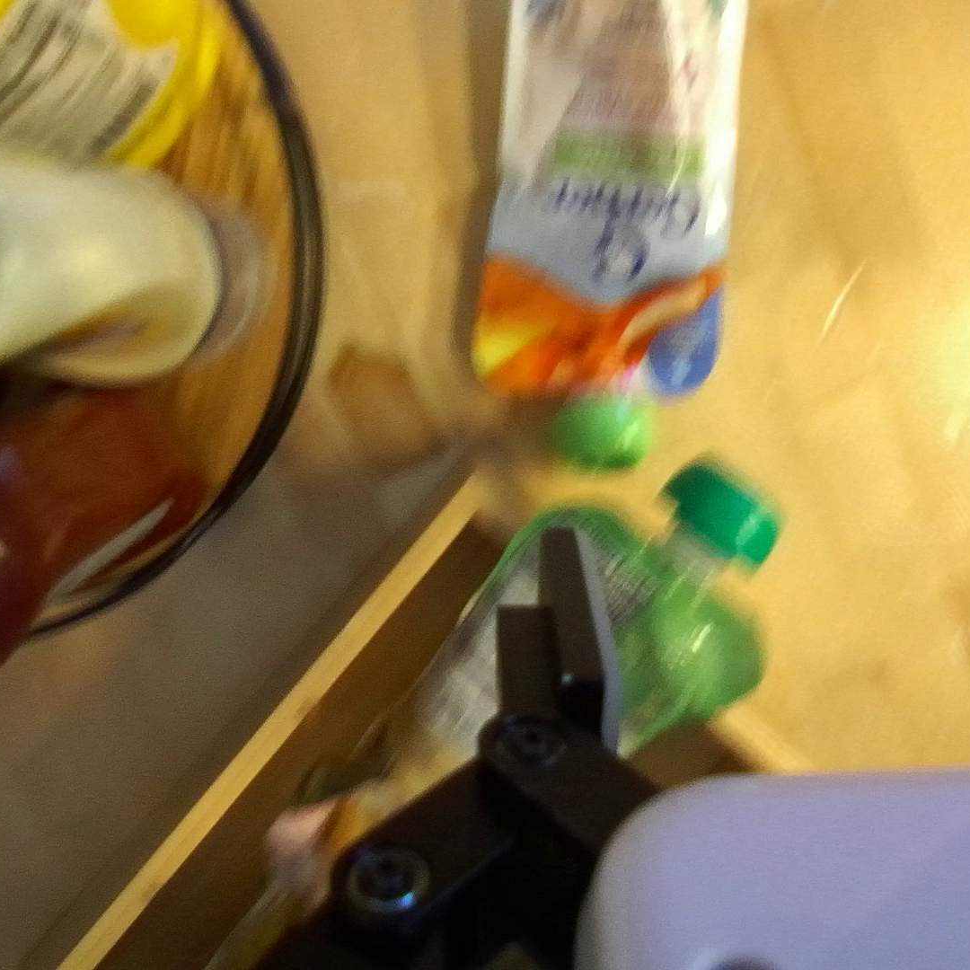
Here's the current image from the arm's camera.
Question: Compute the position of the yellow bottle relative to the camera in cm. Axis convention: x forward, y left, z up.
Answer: 19.2, 8.4, 8.7

